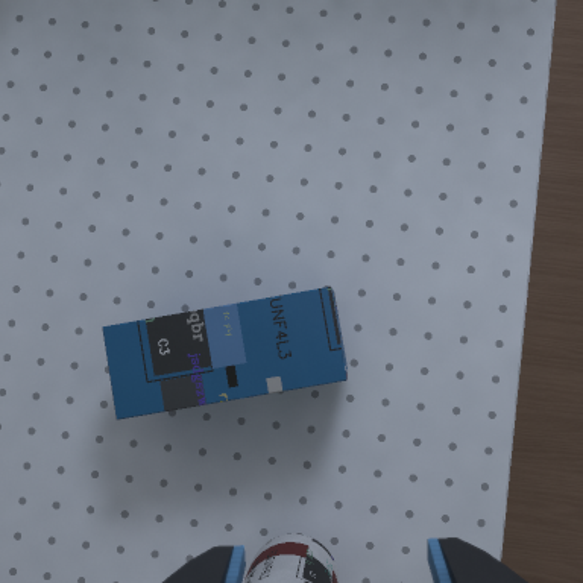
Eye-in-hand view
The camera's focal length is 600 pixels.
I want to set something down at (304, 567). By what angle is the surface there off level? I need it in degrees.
90 deg
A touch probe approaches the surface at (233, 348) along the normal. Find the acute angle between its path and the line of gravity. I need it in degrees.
0 deg
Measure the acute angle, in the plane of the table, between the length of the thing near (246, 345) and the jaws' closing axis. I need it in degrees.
8 deg
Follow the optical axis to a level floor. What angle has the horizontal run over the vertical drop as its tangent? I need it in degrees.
6 deg
